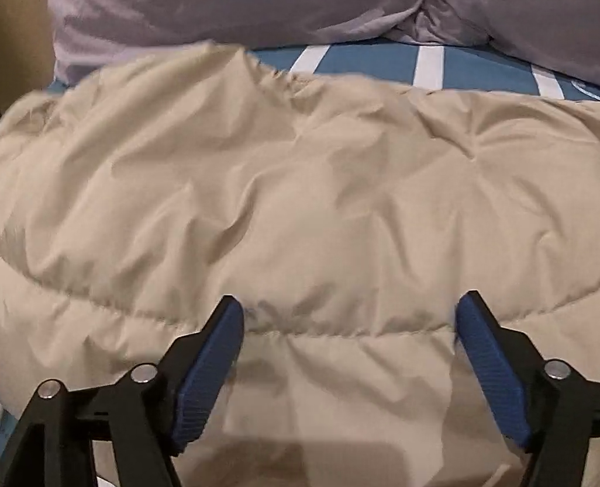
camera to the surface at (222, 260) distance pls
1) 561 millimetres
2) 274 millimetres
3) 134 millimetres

3

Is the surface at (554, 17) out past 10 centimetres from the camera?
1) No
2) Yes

2

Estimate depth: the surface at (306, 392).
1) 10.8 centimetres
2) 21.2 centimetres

1

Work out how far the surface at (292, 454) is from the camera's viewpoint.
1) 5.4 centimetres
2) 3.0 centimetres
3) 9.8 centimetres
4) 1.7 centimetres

3

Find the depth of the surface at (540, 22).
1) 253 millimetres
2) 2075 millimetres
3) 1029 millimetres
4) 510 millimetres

1

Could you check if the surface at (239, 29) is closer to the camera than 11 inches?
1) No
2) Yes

1

